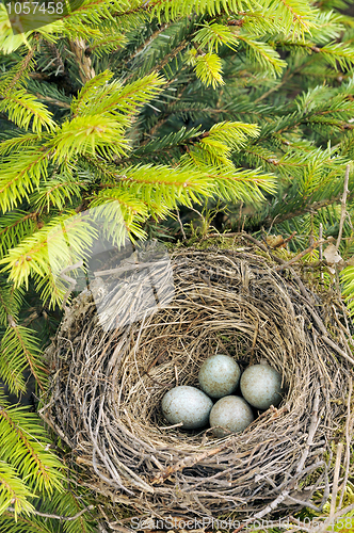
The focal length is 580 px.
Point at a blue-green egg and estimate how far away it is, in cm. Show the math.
Pixel: (187, 406)
Opposite edges: (162, 399), (209, 413)
Apparent size = √((209 − 162)² + (413 − 399)²) = 49 px
Physical size ≈ 2.7 cm
Distance from the camera = focal length × physical size / apparent size = 580 × 2.7 / 49 = 32.0 cm
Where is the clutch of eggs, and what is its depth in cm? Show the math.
Pixel: (222, 391)
Opposite edges: (163, 413), (280, 380)
Apparent size = √((280 − 163)² + (413 − 380)²) = 122 px
Physical size ≈ 6.8 cm
Distance from the camera = focal length × physical size / apparent size = 580 × 6.8 / 122 = 32.3 cm
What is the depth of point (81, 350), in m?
0.296
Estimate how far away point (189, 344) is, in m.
0.346
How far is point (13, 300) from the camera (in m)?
0.280
